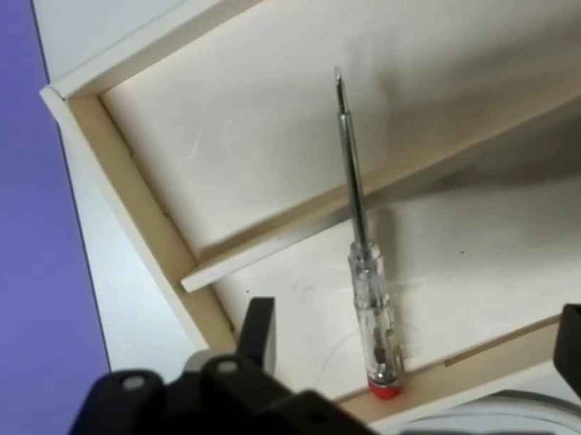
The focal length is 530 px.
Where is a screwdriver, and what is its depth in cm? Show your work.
Position in the image: (368, 281)
Opposite edges: (336, 80), (390, 398)
Apparent size = √((390 − 336)² + (398 − 80)²) = 323 px
Actual size ≈ 13.5 cm
Depth = focal length × actual size ÷ apparent size = 530 × 13.5 ÷ 323 = 22.2 cm
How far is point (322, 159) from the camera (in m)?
0.213
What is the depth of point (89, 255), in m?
0.236
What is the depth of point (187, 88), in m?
0.207
